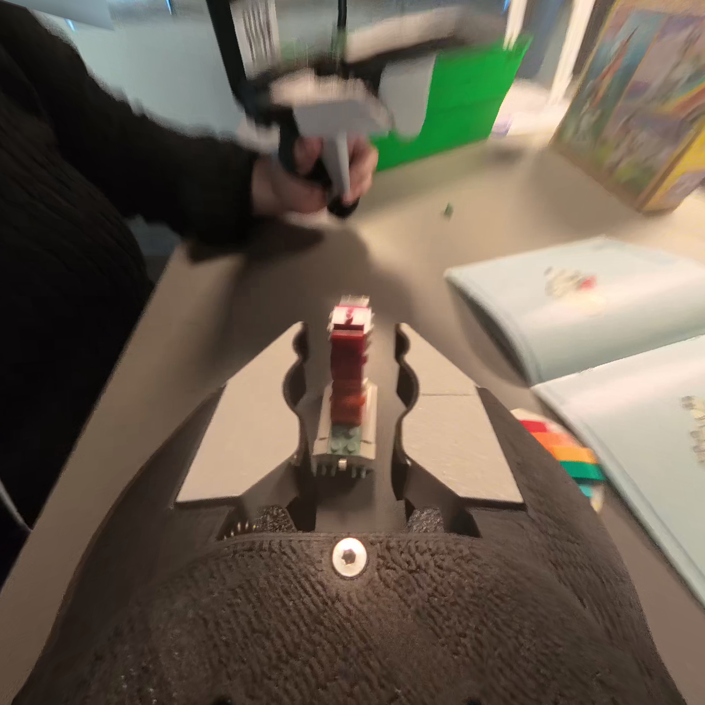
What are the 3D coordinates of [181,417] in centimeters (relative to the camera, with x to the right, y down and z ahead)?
(-11.0, 4.2, 19.0)

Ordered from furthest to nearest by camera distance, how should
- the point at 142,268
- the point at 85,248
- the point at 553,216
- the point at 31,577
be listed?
1. the point at 553,216
2. the point at 142,268
3. the point at 85,248
4. the point at 31,577

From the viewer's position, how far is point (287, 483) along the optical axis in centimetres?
7.0

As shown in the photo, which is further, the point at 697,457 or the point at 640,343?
the point at 640,343

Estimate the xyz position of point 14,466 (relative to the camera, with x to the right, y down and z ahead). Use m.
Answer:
(-0.164, 0.055, 0.144)

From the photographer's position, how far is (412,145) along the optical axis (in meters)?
0.394

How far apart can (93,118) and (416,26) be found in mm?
279

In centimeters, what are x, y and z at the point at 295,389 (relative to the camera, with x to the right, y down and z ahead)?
(-2.0, 1.3, 10.4)

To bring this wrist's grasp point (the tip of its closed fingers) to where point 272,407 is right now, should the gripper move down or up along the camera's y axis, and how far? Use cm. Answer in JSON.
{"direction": "down", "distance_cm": 3.0}

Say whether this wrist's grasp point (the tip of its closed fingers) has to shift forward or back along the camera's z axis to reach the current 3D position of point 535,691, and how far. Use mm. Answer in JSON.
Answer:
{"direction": "back", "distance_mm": 116}

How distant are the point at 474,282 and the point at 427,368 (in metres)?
0.181

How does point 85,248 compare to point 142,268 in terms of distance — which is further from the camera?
point 142,268

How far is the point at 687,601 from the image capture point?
0.129 meters

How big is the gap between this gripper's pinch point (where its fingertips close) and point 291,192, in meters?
0.180

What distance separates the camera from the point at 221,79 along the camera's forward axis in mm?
2207

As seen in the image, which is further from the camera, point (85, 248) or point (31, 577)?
point (85, 248)

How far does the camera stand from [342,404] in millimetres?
153

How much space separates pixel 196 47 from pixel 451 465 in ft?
10.391

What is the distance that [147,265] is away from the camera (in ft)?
1.003

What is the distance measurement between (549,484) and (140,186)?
391mm

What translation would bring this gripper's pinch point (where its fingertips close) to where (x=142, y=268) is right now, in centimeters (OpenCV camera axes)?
(-18.8, -6.1, 11.2)

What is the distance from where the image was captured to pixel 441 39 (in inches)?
6.91

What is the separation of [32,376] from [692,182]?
56.3 cm

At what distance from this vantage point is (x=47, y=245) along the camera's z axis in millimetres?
176

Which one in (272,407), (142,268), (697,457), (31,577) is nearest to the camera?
(272,407)

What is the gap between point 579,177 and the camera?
0.377 meters

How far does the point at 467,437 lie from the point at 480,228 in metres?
0.302
